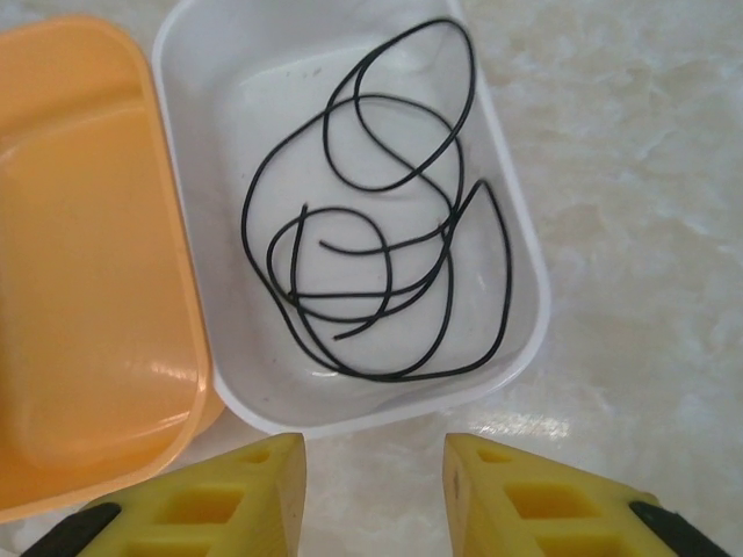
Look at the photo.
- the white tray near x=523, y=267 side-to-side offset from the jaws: 7.1 cm to the right
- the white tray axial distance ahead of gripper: 12.9 cm
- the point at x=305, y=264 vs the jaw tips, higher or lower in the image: higher
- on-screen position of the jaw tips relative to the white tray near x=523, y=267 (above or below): below
